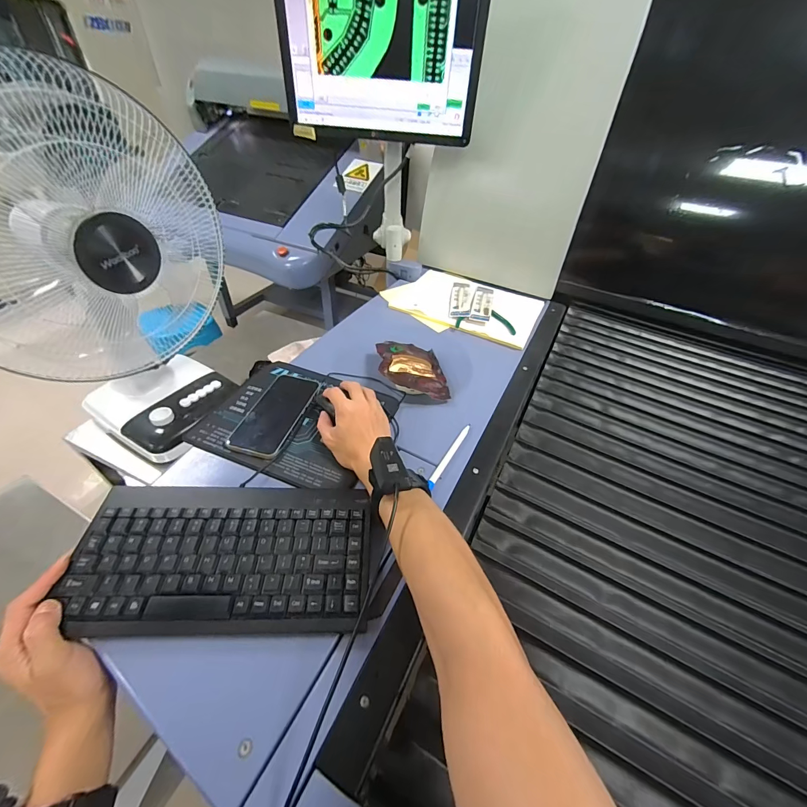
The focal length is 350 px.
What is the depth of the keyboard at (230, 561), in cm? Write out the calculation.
Edges: (67, 568), (374, 559)
True span across the line of sight ≈ 31.7 cm
Span in the image = √((374 - 67)² + (568 - 559)²) = 307 px
Depth = focal length · true span / span in the image = 350 · 31.7 / 307 = 36.1 cm
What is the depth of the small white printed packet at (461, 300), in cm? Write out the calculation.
Edges: (464, 281), (456, 319)
True span across the line of sight ≈ 9.2 cm
Span in the image = √((464 - 456)² + (319 - 281)²) = 39 px
Depth = focal length · true span / span in the image = 350 · 9.2 / 39 = 82.6 cm
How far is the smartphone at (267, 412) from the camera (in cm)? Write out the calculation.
Edges: (298, 375), (246, 455)
True span across the line of sight ≈ 14.5 cm
Span in the image = √((298 - 246)² + (455 - 375)²) = 95 px
Depth = focal length · true span / span in the image = 350 · 14.5 / 95 = 53.4 cm
